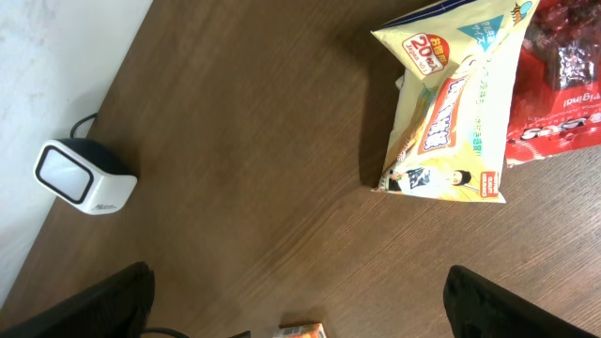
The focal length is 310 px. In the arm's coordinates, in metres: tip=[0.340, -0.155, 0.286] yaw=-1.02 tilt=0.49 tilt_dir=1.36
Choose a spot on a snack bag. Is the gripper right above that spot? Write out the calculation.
Snack bag: pixel (454, 41)
Going straight down, the gripper lands at: (383, 178)
Error right in the picture ≈ 0.057 m
Error up in the picture ≈ 0.121 m
Picture right, in the arm's axes = (cos(yaw), sin(yaw)) = (cos(-1.02), sin(-1.02)) = (0.523, -0.852)
Picture up, in the arm's axes = (-sin(yaw), cos(yaw)) = (0.852, 0.523)
Move = error right × picture right + error up × picture up = 0.057 × (0.523, -0.852) + 0.121 × (0.852, 0.523) = (0.133, 0.015) m
New position = tip + move = (0.340, -0.155) + (0.133, 0.015) = (0.473, -0.140) m
Distance to move = √(0.133² + 0.015²) = 0.134 m
Lined up (within 0.02 m)? 0.134 ≥ 0.02, so no
